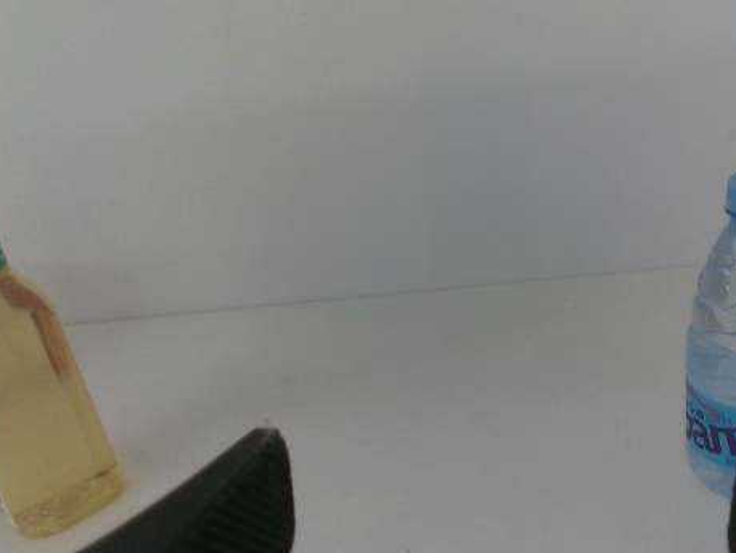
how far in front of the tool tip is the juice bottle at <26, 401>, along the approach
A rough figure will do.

24 centimetres

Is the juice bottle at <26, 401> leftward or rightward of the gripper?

left

